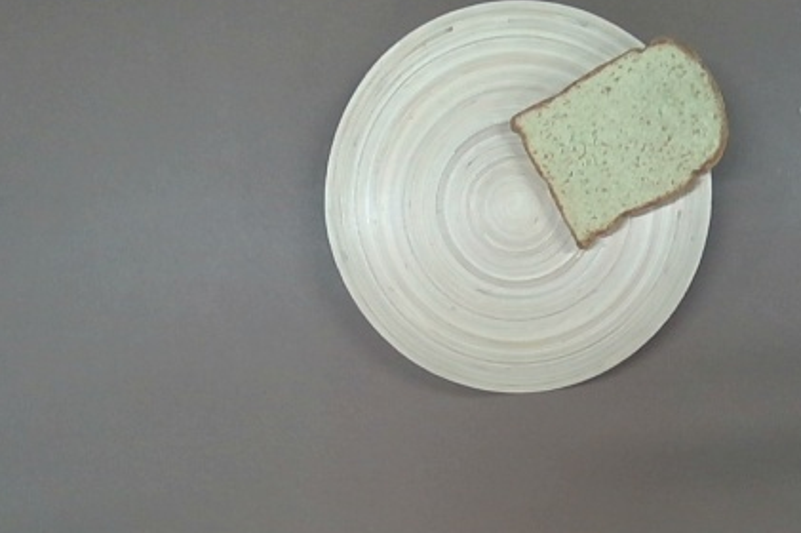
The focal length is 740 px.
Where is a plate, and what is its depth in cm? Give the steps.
Pixel: (461, 261)
Endpoints: (423, 25), (600, 373)
Span in pixels = √((600 - 423)² + (373 - 25)²) = 390 px
Actual span ≈ 30.3 cm
Distance from the camera = focal length · actual span / span in pixels = 740 · 30.3 / 390 = 57.5 cm
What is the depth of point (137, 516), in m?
0.666
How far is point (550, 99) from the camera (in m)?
0.567
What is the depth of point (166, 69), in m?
0.612
